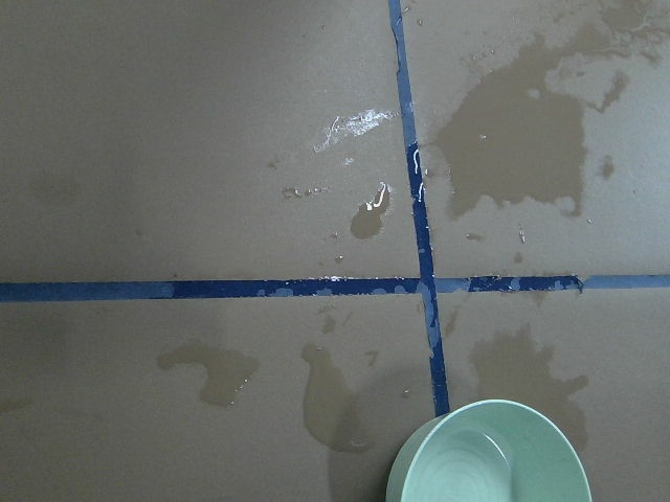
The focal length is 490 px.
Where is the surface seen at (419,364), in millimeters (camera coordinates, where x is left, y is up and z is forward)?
(-53, -70, 306)

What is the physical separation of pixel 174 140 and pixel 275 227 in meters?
0.079

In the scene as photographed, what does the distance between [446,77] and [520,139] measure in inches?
2.90

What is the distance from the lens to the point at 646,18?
45.2 cm

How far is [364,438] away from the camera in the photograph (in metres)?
0.286

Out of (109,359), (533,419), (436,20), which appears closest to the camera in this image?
(109,359)

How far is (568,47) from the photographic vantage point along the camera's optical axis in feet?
1.346

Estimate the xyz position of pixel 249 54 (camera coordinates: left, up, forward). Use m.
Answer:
(0.056, 0.130, 0.319)

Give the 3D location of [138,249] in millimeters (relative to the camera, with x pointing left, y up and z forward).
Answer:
(110, 2, 271)

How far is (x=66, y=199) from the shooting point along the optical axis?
0.872 ft

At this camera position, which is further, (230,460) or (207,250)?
(207,250)

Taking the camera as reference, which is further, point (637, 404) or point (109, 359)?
point (637, 404)

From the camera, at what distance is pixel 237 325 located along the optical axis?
0.278 meters

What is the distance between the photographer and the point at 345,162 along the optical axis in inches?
12.68

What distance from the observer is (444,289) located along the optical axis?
32.3cm

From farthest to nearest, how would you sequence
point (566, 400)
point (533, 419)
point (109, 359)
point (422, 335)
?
point (566, 400) → point (422, 335) → point (533, 419) → point (109, 359)

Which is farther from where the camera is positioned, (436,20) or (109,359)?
(436,20)

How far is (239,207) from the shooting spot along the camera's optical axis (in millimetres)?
294

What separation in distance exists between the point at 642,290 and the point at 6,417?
0.423 meters

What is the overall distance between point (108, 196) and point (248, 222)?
7.9 cm

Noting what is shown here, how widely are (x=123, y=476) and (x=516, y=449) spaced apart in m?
0.224

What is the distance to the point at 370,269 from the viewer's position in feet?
1.018
